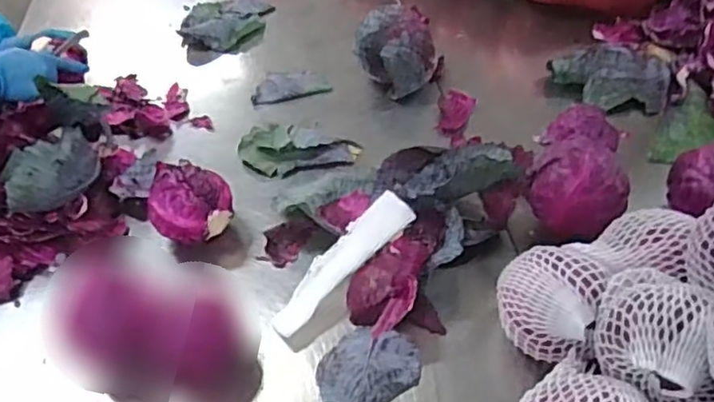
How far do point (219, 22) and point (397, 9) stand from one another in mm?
405

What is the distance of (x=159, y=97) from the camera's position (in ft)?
3.587

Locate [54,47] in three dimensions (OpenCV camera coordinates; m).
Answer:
(-0.523, -0.265, 1.074)

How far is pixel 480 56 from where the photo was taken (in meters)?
1.287

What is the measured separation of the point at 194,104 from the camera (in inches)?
42.85

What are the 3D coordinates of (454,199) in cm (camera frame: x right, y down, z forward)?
(12.0, -0.2, 77.7)

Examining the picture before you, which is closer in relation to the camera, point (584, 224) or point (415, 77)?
point (584, 224)

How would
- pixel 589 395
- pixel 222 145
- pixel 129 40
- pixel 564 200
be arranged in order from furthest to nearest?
pixel 129 40 → pixel 222 145 → pixel 564 200 → pixel 589 395

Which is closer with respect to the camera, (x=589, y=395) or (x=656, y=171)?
(x=589, y=395)

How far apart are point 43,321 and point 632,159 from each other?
833 mm

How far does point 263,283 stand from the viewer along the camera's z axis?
2.619 ft

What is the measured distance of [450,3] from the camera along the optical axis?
1.282m

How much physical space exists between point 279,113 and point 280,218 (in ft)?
0.857

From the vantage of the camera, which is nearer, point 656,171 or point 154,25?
point 656,171

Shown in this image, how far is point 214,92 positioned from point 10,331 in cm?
51.9

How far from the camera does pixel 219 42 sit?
1.209m

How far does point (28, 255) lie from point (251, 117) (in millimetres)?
400

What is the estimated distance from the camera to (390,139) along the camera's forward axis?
3.266 ft

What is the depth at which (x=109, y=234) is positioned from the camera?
34.39 inches

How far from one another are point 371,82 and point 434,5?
12.07 inches

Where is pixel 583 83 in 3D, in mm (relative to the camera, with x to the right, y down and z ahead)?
(361, -187, 998)

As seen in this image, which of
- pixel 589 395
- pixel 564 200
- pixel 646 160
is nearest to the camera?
pixel 589 395

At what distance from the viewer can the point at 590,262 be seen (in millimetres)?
644
